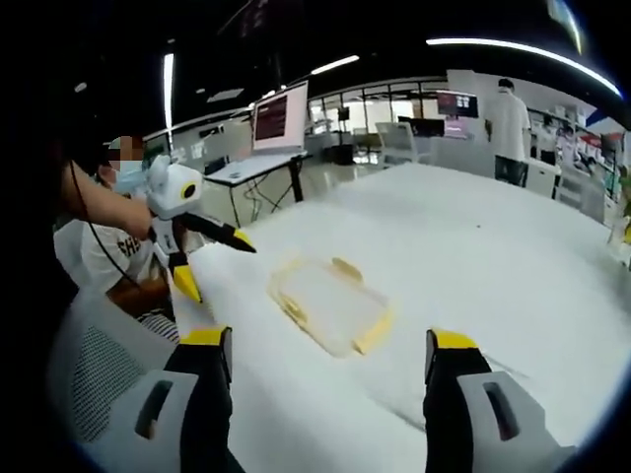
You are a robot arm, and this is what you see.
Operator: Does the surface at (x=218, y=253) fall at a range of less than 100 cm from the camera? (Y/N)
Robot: Y.
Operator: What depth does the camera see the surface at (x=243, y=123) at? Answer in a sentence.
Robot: Seen from the camera, the surface at (x=243, y=123) lies at a depth of 429.9 cm.
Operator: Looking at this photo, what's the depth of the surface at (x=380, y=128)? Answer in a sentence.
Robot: From where the picture was taken, the surface at (x=380, y=128) is about 210.7 cm away.
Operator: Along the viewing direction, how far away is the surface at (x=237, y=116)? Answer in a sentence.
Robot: The camera's distance to the surface at (x=237, y=116) comes out to 419.0 cm.
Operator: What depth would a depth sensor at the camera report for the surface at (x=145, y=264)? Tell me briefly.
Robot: The depth at the surface at (x=145, y=264) is 52.9 cm.
